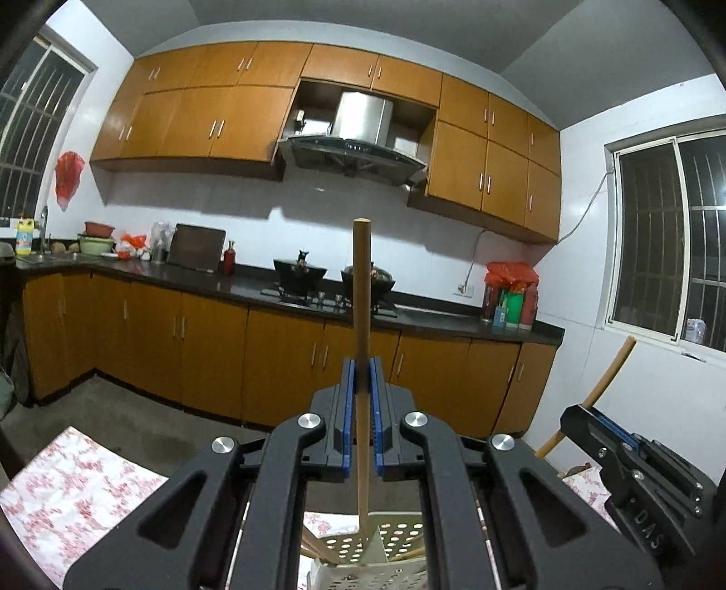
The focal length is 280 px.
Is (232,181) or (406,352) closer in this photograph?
(406,352)

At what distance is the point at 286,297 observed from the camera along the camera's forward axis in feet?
4.58

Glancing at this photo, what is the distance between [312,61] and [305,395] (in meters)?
2.03

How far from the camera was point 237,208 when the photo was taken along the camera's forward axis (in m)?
1.74

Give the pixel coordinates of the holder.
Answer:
(390, 549)

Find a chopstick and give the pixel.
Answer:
[362,291]

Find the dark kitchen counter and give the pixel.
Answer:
[245,284]

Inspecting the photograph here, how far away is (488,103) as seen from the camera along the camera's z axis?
4.942 ft

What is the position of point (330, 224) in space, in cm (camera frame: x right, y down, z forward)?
(-21.3, -47.3, 183.9)

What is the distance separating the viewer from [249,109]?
131.7 centimetres

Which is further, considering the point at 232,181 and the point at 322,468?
the point at 232,181

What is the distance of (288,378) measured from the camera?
1.33m

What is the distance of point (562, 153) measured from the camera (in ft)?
5.31

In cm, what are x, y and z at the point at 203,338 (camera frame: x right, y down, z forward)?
(-80.7, 22.4, 125.0)

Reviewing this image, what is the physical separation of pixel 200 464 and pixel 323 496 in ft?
4.21

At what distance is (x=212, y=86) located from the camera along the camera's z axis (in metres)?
1.25

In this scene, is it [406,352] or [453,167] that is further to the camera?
[453,167]

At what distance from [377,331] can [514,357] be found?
89.0 centimetres

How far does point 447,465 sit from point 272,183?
6.519ft

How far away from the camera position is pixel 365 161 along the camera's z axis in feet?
4.91
